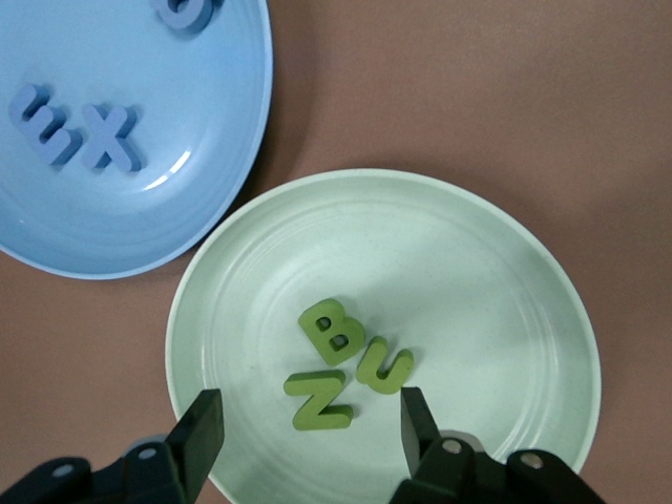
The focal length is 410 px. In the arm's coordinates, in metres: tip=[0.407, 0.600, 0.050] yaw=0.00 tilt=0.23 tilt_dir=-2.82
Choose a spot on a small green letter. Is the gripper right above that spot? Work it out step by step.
Small green letter: pixel (385, 382)
Where the gripper would land: (332, 360)
Error right in the picture ≈ 0.026 m
Error up in the picture ≈ -0.010 m
Picture right, in the arm's axes = (cos(yaw), sin(yaw)) = (cos(0.00), sin(0.00)) = (1.000, 0.000)
Picture up, in the arm's axes = (-sin(yaw), cos(yaw)) = (0.000, 1.000)
Move = error right · picture right + error up · picture up = 0.026 · (1.000, 0.000) + (-0.010) · (0.000, 1.000) = (0.026, -0.010) m
Target = tip + move = (0.407, 0.600) + (0.026, -0.010) = (0.433, 0.590) m
Distance to move = √(0.026² + (-0.010)²) = 0.028 m
Lined up (within 0.02 m)? 0.028 ≥ 0.02, so no
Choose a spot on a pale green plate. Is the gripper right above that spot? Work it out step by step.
Pale green plate: pixel (439, 273)
Where the gripper would land: (332, 360)
Error right in the picture ≈ 0.050 m
Error up in the picture ≈ 0.043 m
Picture right, in the arm's axes = (cos(yaw), sin(yaw)) = (cos(0.00), sin(0.00)) = (1.000, 0.000)
Picture up, in the arm's axes = (-sin(yaw), cos(yaw)) = (0.000, 1.000)
Move = error right · picture right + error up · picture up = 0.050 · (1.000, 0.000) + 0.043 · (0.000, 1.000) = (0.050, 0.043) m
Target = tip + move = (0.407, 0.600) + (0.050, 0.043) = (0.457, 0.643) m
Distance to move = √(0.050² + 0.043²) = 0.066 m
Lined up (within 0.02 m)? 0.066 ≥ 0.02, so no
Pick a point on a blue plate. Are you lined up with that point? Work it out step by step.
Blue plate: pixel (78, 219)
Where the gripper would land: (332, 360)
Error right in the picture ≈ -0.142 m
Error up in the picture ≈ 0.068 m
Picture right, in the arm's axes = (cos(yaw), sin(yaw)) = (cos(0.00), sin(0.00)) = (1.000, 0.000)
Picture up, in the arm's axes = (-sin(yaw), cos(yaw)) = (0.000, 1.000)
Move = error right · picture right + error up · picture up = -0.142 · (1.000, 0.000) + 0.068 · (0.000, 1.000) = (-0.142, 0.068) m
Target = tip + move = (0.407, 0.600) + (-0.142, 0.068) = (0.265, 0.668) m
Distance to move = √((-0.142)² + 0.068²) = 0.157 m
Lined up (within 0.02 m)? 0.157 ≥ 0.02, so no
